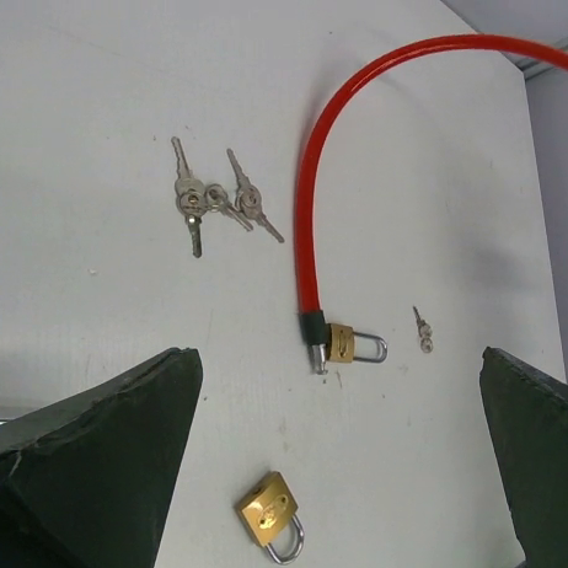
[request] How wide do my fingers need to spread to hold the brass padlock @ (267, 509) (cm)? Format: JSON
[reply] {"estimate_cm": 3.5}
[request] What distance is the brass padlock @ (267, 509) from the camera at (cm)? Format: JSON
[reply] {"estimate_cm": 31.0}
